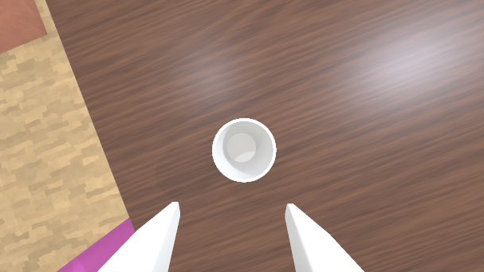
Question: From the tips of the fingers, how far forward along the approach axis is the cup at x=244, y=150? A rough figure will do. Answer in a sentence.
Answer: Depth-wise, along the approach, the cup at x=244, y=150 lies in front of the fingers by 15 cm.

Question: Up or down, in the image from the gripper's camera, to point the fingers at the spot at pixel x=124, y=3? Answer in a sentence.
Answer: Pointing the TCP at the spot at pixel x=124, y=3 means moving it in the image up.

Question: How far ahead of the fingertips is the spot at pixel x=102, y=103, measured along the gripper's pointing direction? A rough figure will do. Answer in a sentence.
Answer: The forward distance from the fingertips along the tool axis to the spot at pixel x=102, y=103 is 19 cm.

